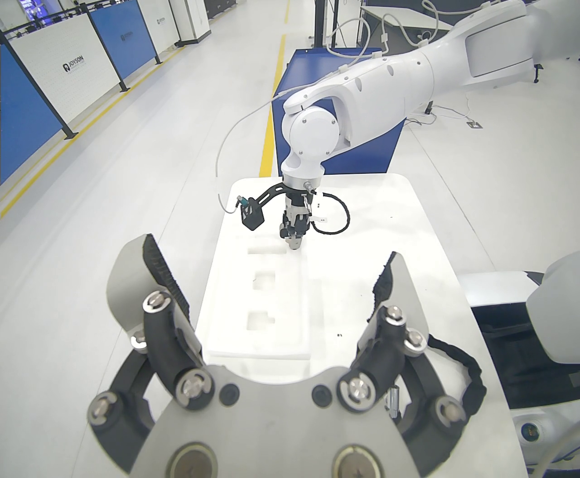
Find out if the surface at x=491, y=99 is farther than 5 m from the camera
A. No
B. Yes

A

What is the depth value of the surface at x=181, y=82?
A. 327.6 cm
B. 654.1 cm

A

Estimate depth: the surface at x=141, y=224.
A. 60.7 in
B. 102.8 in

A

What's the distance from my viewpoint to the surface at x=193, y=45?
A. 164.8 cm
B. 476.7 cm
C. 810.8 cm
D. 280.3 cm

B

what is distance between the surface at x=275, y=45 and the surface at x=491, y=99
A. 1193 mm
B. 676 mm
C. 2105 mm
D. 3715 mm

D

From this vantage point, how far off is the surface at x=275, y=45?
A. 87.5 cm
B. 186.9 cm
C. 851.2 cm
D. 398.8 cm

D

